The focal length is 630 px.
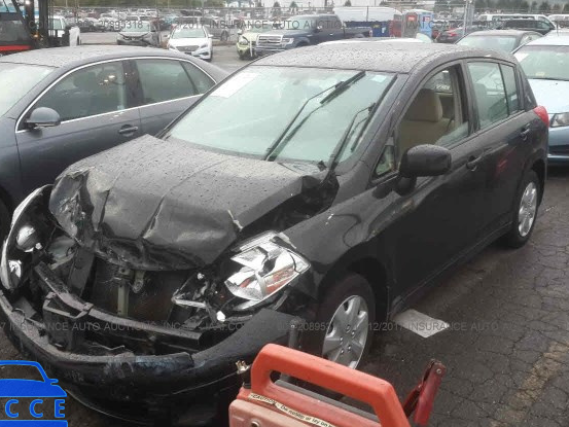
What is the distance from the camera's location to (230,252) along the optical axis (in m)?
2.72

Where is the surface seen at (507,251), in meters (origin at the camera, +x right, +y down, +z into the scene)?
(1.86, 0.32, 5.29)

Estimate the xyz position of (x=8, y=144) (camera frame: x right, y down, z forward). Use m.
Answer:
(-2.16, -0.54, 4.87)

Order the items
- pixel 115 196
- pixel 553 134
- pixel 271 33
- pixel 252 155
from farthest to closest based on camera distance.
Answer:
pixel 271 33 > pixel 553 134 > pixel 252 155 > pixel 115 196

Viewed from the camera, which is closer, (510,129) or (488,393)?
(488,393)

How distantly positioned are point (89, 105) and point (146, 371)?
361 cm

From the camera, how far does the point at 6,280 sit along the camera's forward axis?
314 cm

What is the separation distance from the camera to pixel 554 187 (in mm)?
7335

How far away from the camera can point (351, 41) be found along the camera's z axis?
16.2 feet

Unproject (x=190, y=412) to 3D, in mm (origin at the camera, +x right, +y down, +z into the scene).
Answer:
(-385, 815, 2579)

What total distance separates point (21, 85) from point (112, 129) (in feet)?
2.74

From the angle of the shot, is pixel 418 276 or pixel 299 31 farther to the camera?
pixel 299 31

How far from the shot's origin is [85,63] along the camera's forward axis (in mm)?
5531

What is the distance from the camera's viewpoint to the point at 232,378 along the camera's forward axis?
100 inches

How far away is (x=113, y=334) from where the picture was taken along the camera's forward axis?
2657 millimetres

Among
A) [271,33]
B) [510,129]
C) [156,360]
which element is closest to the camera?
[156,360]

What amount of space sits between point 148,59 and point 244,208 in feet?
12.2

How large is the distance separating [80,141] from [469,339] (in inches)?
137

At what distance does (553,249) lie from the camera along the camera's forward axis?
539 cm

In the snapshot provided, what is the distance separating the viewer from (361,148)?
334 cm

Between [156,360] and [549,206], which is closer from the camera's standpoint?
[156,360]

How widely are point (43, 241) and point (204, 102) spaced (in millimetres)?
1535

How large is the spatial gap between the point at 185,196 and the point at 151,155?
0.65 metres
